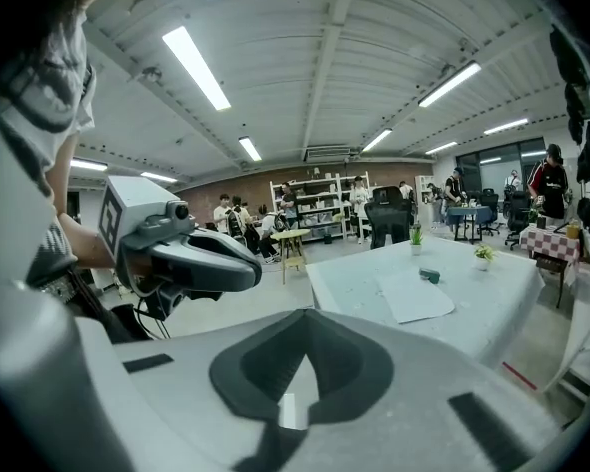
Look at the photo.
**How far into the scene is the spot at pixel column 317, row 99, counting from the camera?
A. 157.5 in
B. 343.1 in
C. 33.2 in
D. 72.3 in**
D.

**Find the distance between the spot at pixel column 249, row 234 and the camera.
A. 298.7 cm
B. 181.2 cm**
A.

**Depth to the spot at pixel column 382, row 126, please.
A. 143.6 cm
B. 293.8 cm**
B.

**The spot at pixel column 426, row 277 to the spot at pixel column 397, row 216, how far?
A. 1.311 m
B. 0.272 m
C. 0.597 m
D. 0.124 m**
A.

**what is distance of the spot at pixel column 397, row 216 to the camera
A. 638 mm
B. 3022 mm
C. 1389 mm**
C.

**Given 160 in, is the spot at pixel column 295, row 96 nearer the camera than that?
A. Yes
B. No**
A.

